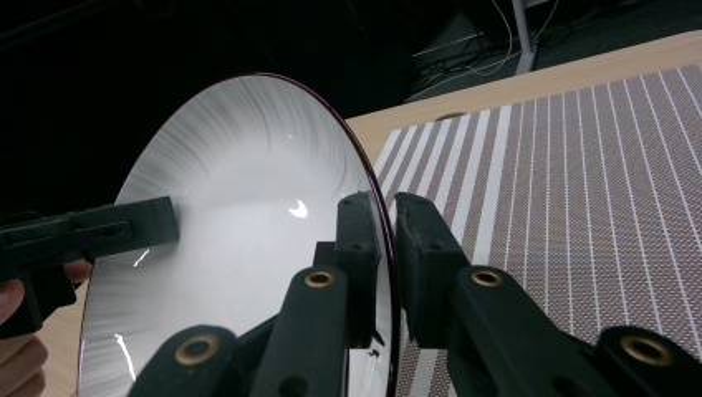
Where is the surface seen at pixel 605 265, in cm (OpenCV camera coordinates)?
(15.7, 4.2, 22.0)

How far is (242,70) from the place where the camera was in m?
1.625

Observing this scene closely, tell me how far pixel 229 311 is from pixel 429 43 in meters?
2.435

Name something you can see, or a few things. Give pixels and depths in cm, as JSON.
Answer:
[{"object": "plate", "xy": [240, 240], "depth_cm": 17.7}]

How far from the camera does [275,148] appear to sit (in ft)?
0.570

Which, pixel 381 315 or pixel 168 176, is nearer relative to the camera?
pixel 381 315

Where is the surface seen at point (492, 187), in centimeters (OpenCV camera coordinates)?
(12.5, -0.9, 31.6)

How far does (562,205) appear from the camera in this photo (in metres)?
0.268

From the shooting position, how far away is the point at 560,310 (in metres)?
0.212

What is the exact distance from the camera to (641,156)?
0.269 metres

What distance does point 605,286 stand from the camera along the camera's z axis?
0.690ft

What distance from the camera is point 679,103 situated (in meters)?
0.292

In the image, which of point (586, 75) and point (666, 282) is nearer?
point (666, 282)

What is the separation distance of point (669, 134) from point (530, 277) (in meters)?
0.164

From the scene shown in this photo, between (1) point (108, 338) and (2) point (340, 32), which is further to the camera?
(2) point (340, 32)

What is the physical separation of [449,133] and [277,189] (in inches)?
11.57

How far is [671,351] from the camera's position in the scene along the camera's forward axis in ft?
0.174

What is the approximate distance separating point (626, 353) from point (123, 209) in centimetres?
19.6
